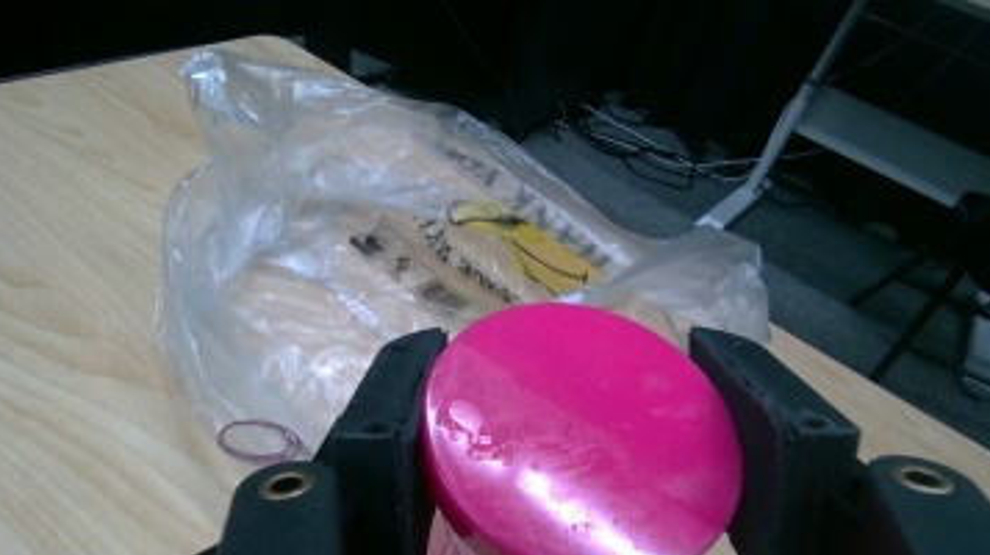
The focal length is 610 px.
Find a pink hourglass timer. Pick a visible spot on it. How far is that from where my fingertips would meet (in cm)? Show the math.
Where the fingertips would meet: pixel (559, 367), depth ≈ 11.2 cm
Pink hourglass timer: pixel (583, 453), depth ≈ 7.4 cm
Ahead = object depth - fingertip depth = 7.4 - 11.2 = -3.8 cm
Right of the fingertips ≈ 0.0 cm
Down from the fingertips ≈ 0.8 cm
Straight-line distance = √(ahead² + right² + down²) = √((-3.8)² + 0.0² + 0.8²) = 3.9 cm
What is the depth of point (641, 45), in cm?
205.3
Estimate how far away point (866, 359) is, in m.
1.490
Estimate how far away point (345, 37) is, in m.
1.586
